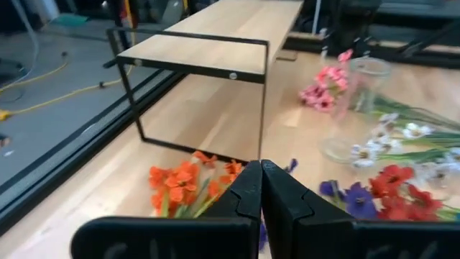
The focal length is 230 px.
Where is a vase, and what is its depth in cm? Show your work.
Location: (347, 108)
Edge pixels: (339, 161), (372, 57)
Apparent size = √((372 − 339)² + (161 − 57)²) = 109 px
Real size ≈ 15.3 cm
Depth = focal length × real size ÷ apparent size = 230 × 15.3 ÷ 109 = 32.3 cm
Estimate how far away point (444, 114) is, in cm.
43.7
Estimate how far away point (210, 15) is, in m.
0.447
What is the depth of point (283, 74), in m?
0.576
